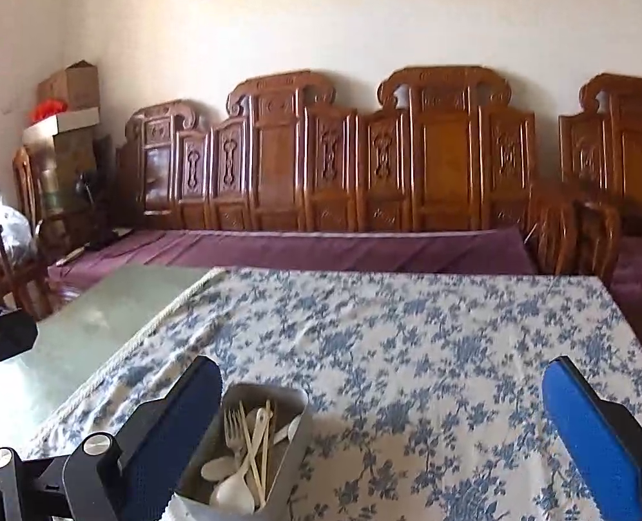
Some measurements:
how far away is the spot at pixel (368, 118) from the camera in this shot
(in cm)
Around 150.4 centimeters

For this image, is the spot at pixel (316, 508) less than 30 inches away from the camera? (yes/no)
Yes

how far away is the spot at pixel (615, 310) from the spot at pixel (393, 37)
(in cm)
Around 129.8 centimeters

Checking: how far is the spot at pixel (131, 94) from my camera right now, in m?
Around 1.905 meters

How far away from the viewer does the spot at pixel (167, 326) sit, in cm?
Around 81.2 centimeters

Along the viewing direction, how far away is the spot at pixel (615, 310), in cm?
Around 62.9 centimeters

